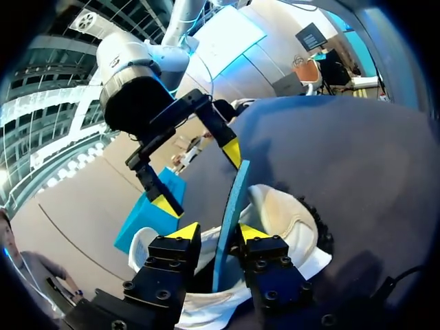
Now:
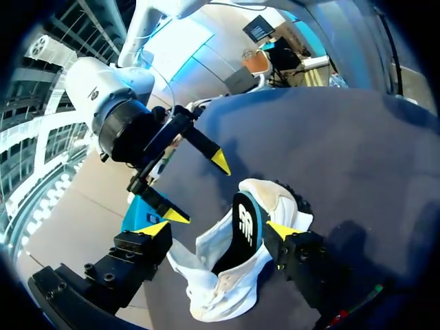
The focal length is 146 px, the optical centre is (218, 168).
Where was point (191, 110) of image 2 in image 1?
[235, 106]
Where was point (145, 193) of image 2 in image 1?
[141, 171]
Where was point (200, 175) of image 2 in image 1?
[224, 172]
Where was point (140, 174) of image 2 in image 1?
[142, 149]
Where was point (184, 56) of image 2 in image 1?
[235, 52]
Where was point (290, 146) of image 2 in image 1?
[328, 160]
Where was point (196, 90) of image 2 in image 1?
[243, 88]
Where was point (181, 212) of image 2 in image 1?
[174, 203]
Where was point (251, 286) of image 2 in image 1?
[222, 314]
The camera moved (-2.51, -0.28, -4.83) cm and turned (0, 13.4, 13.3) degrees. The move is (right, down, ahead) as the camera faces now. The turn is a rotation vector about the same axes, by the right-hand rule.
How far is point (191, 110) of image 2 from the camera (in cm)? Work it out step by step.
Match in image 1: (235, 106)
Lens distortion: too large to triangulate
Depth by eye: about 155.3 cm
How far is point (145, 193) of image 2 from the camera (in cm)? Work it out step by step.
Match in image 1: (141, 171)
Lens distortion: too large to triangulate
Depth by eye: about 18.5 cm
